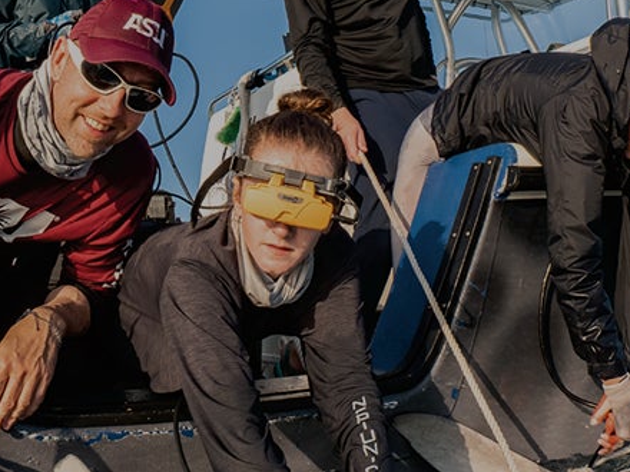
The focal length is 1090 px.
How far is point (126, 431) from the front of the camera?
3.51m

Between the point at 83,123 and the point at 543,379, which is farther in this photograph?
the point at 543,379

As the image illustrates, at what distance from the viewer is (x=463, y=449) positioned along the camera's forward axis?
4010mm

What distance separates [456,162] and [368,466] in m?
1.65

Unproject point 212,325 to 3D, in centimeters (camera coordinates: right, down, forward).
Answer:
(-30, 26, 319)

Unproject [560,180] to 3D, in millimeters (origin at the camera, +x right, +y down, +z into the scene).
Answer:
(863, -196, 4122)

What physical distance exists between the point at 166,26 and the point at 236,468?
1.43 m

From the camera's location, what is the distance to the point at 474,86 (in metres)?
4.54

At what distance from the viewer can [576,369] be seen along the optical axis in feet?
14.9

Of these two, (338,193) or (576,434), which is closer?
(338,193)

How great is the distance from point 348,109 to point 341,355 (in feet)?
5.69

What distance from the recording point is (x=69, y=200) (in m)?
3.68

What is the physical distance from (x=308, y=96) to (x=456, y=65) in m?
3.80

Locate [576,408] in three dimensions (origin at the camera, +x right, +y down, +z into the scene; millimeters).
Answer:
(1011, 681, 4521)

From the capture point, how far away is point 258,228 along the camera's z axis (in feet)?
10.6

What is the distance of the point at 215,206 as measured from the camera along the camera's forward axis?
7176mm

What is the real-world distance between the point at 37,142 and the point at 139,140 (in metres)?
0.52

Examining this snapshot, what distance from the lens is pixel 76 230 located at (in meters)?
3.73

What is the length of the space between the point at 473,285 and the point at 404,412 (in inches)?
22.5

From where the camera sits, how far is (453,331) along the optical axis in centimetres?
422

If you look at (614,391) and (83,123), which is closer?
(83,123)
